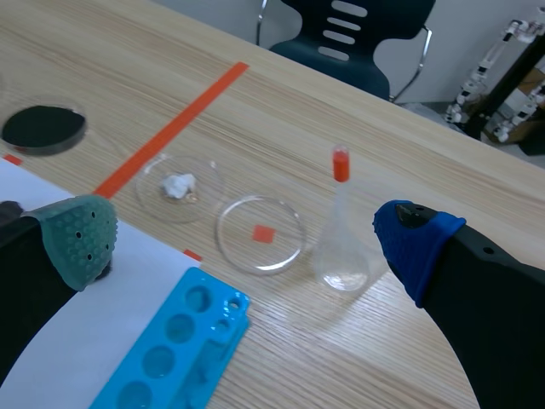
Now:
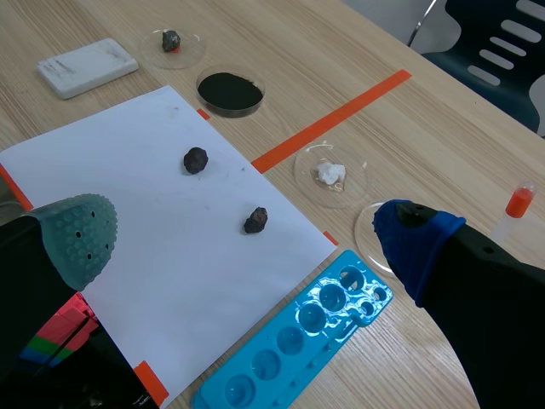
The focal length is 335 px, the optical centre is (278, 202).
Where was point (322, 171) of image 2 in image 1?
[168, 186]
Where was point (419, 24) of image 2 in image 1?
[260, 17]
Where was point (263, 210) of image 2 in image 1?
hidden
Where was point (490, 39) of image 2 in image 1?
[328, 20]
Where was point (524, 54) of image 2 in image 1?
[359, 28]
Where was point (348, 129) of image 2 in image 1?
[192, 134]
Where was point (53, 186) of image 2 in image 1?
out of view
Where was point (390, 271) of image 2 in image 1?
[263, 268]
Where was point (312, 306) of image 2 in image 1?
[157, 347]
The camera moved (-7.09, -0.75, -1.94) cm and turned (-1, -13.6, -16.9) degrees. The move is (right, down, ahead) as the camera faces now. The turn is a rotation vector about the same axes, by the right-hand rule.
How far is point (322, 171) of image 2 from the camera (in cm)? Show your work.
In image 1: (168, 186)
Lens distortion: small
Corrected for the turn = (168, 186) rotated by (1, 13.6, 16.9) degrees = (260, 162)
Disparity in x = 260 - 322 = -62 px
Pixels from centre = 260 - 278 = -18 px
Depth = (focal length · move right - pixels from centre · move ahead) / disparity = (335 · (-7.09) - (-18) · (-1.94)) / (-62) = (-2375.15 - 34.92) / (-62) = -2410.07 / (-62) = 38.9 cm
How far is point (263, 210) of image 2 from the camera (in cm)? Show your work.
In image 1: hidden, so can't triangulate
Depth by eye ≈ 33.7 cm
